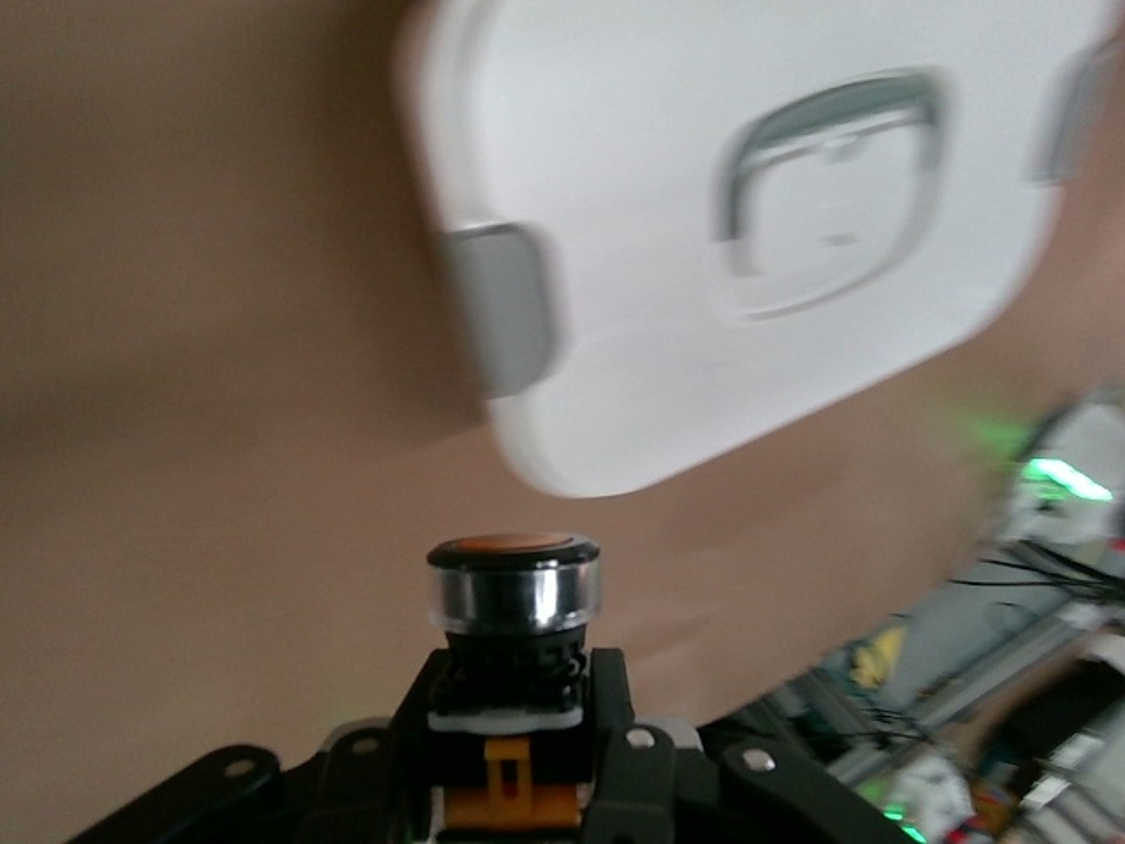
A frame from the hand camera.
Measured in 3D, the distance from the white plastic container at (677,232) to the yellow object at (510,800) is 209 mm.
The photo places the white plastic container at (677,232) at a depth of 265 mm.
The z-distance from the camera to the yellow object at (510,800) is 121 mm.
